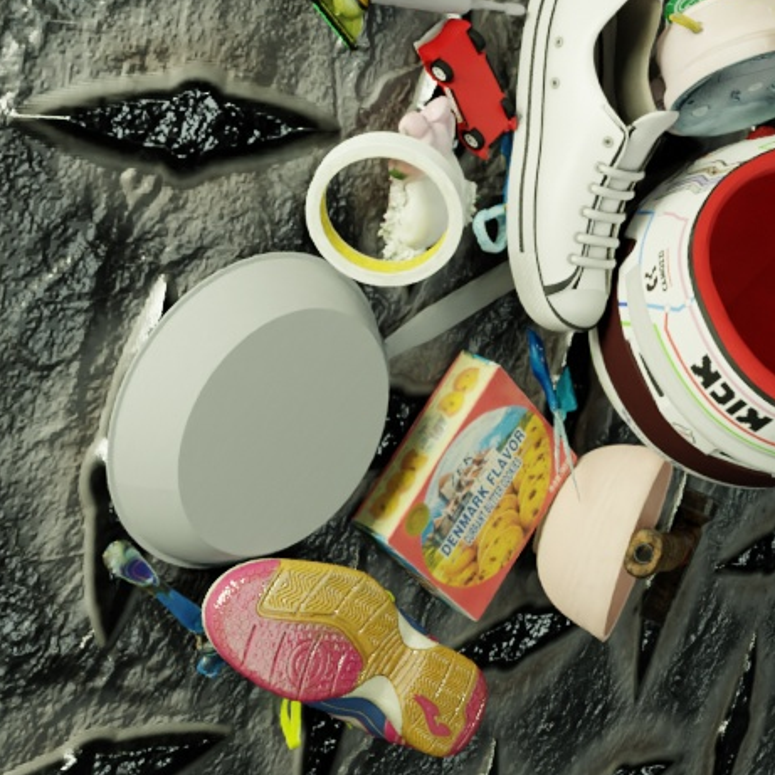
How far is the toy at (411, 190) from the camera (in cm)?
96.4
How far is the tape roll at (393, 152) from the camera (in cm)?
91.8
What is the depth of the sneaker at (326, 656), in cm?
98.8
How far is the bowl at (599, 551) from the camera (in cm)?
117.2
